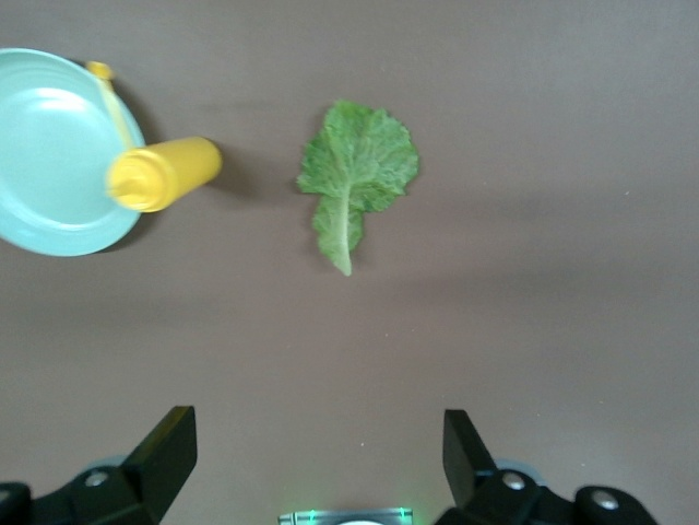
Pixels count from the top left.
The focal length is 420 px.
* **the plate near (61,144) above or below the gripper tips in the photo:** above
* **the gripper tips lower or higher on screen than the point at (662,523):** higher
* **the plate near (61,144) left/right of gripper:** left
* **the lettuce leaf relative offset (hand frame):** right 22 mm, up 130 mm, forward 283 mm
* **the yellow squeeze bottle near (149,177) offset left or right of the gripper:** left 132 mm
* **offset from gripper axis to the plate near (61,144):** left 282 mm, up 150 mm
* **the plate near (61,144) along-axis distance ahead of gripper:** 284 mm
